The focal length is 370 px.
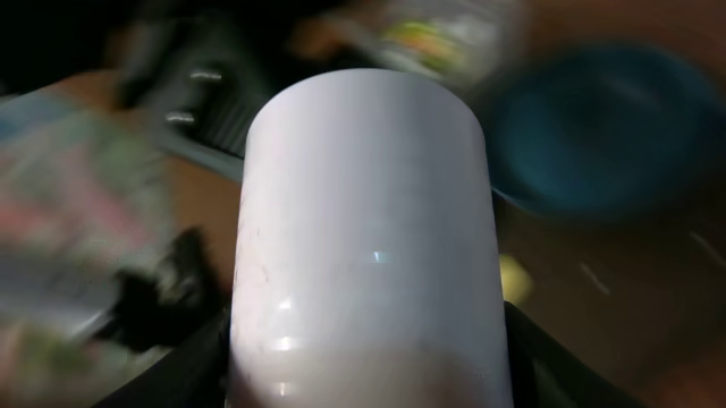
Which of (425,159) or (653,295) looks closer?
(425,159)

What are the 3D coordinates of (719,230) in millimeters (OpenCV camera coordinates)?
(296, 23, 300)

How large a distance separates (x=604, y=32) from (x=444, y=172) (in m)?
0.482

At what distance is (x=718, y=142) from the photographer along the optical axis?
0.325 m

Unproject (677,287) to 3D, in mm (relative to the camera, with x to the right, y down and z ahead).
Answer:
(260, 70, 298)

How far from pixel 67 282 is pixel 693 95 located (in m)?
0.663

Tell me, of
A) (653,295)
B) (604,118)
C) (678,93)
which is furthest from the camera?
(604,118)

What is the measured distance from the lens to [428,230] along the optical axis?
0.075 m

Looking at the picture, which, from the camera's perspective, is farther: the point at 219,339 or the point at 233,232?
the point at 233,232

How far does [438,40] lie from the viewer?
532 mm

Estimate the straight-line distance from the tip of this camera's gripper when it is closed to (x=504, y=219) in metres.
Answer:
0.339

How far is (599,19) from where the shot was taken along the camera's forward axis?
440 millimetres

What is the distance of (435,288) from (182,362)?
0.048 m

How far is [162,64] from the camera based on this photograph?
156 millimetres

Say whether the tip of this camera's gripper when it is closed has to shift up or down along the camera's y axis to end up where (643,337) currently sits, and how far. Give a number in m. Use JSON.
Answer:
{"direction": "down", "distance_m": 0.075}

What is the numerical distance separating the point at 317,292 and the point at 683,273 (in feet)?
1.185

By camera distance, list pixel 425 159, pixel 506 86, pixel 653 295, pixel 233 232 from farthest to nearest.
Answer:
pixel 233 232, pixel 506 86, pixel 653 295, pixel 425 159

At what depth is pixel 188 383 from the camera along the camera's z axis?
6.4 centimetres

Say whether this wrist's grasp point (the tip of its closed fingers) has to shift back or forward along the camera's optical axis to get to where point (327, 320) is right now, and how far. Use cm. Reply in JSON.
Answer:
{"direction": "back", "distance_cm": 2.7}

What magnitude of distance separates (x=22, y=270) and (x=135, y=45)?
359 millimetres

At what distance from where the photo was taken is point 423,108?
85 mm

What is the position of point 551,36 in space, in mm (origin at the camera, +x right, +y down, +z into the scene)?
(245, -210, 464)

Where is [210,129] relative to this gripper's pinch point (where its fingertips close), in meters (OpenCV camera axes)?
(-0.064, -0.066, 0.063)

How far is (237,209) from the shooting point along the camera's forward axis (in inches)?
25.17

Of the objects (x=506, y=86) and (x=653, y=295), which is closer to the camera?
(x=653, y=295)

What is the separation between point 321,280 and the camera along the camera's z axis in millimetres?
70

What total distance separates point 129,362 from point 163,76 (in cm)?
42.2
